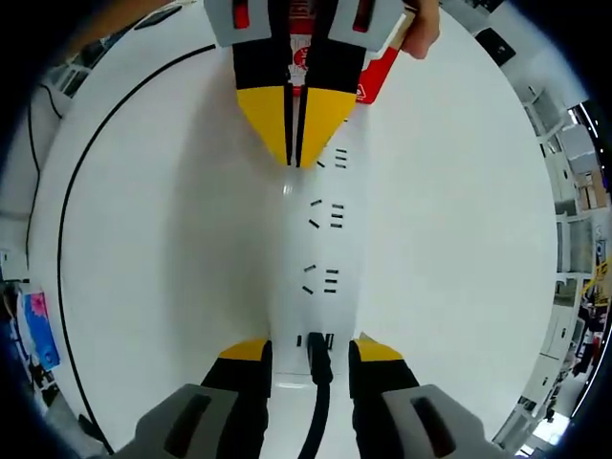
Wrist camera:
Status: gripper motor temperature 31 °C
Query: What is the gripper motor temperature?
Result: The gripper motor temperature is 31 °C.
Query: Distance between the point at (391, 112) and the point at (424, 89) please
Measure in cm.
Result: 8
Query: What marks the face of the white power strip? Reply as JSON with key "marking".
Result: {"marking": "groups of dark socket slots"}
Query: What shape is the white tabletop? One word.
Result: Round
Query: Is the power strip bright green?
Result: No, the power strip is white.
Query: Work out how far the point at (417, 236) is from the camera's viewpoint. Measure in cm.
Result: 14
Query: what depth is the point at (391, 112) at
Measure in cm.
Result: 14
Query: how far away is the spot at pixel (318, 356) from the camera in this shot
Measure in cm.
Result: 10
